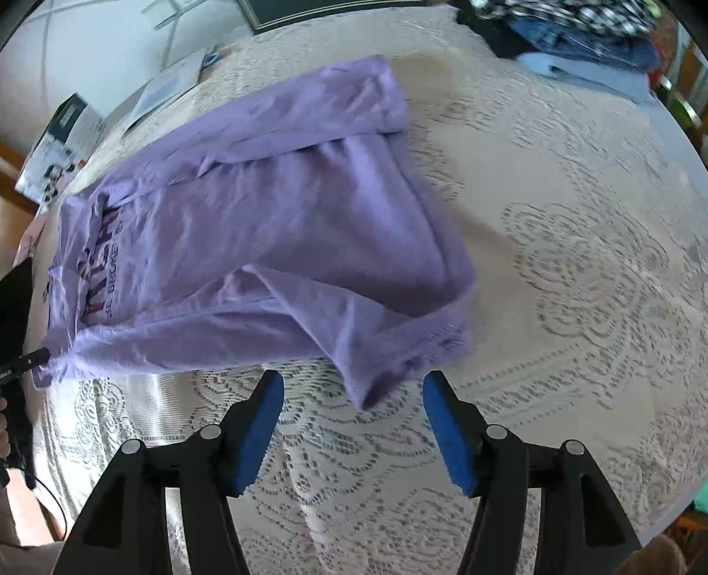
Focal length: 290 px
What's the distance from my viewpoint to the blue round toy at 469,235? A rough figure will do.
I can't find the blue round toy in this picture.
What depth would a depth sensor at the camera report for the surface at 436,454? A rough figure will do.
The camera is 13 cm from the surface at 436,454.
